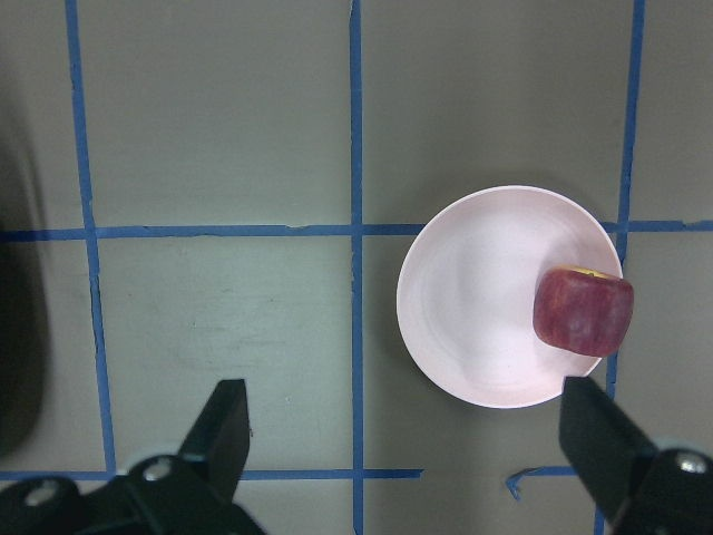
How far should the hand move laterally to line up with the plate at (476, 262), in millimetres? 80 millimetres right
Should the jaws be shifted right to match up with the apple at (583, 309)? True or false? True
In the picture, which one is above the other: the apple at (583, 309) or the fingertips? The apple at (583, 309)
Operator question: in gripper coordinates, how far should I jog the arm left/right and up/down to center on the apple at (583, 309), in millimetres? 151 millimetres right and 45 millimetres down
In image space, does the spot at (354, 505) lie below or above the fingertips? Below
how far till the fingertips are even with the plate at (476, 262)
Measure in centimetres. 31.0 centimetres
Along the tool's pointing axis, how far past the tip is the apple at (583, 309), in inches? 9.5 inches
